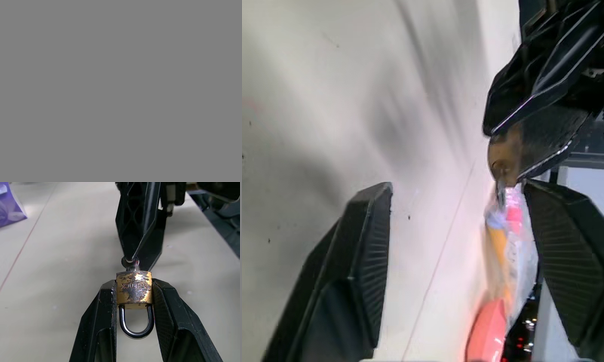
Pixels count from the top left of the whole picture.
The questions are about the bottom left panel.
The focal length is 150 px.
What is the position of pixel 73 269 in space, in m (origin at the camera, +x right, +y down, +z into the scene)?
(-0.074, -0.006, 0.239)

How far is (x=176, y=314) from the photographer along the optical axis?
62mm

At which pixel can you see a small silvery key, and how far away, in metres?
[130,263], 0.103 metres

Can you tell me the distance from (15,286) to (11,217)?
218 millimetres

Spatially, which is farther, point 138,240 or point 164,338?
point 138,240

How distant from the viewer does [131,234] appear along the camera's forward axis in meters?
0.096

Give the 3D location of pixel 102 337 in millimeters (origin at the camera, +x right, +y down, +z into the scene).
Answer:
(-7, 26, 59)

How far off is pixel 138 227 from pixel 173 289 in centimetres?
4.3

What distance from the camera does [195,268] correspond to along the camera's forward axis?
21.6cm

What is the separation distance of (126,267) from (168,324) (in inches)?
2.00

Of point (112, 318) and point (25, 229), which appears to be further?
point (25, 229)

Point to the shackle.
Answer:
(135,321)

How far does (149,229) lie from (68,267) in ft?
0.593

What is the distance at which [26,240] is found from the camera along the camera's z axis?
31.2 cm

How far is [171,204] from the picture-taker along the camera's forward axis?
0.428ft

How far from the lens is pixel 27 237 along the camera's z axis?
31.9 centimetres

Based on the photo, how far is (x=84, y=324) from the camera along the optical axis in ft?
0.207

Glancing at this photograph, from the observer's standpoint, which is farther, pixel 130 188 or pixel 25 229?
pixel 25 229

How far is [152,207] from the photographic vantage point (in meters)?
0.092
